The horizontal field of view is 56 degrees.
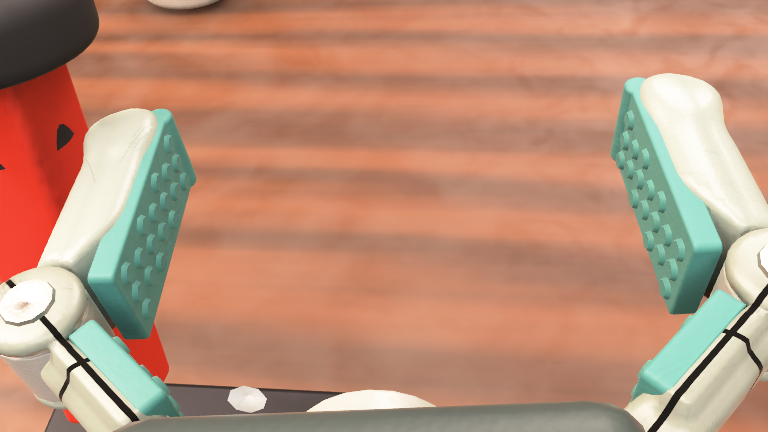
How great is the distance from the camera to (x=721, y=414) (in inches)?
3.09

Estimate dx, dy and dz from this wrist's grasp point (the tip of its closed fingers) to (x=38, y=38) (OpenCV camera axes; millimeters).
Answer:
(-52, -11, -14)

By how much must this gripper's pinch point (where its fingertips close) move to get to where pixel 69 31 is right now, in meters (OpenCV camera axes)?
(-0.049, -0.013, -0.010)

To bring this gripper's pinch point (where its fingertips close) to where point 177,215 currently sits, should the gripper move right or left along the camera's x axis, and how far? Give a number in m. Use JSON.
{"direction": "left", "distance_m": 0.035}

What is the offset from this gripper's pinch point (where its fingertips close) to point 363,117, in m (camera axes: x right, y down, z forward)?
(-0.014, -0.043, 0.309)

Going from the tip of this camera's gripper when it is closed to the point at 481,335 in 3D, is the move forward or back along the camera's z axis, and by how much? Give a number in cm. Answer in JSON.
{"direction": "forward", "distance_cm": 20.2}

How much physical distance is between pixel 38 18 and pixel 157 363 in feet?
0.277

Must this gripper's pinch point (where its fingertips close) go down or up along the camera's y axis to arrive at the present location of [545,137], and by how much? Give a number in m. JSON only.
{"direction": "up", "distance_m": 0.029}

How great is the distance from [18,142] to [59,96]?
12mm

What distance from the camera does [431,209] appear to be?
14.75 inches

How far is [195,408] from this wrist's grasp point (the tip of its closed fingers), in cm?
13.6

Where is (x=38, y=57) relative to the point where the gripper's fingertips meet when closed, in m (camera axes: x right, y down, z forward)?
(-0.052, -0.008, -0.013)

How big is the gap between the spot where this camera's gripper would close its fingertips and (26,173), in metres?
0.061

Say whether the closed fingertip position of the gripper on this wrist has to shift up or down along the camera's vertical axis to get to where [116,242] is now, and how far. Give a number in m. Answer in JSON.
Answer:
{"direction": "down", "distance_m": 0.018}

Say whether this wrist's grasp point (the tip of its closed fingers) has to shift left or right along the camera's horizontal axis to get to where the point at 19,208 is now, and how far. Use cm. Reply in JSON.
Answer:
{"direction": "left", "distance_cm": 6.4}

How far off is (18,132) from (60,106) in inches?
0.43

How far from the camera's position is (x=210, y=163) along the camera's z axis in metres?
0.414

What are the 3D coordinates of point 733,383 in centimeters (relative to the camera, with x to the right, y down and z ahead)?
(3.8, 1.8, 7.9)

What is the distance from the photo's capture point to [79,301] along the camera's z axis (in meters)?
0.091

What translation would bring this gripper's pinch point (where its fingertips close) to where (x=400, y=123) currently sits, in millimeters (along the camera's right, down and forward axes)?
(7, -39, 302)
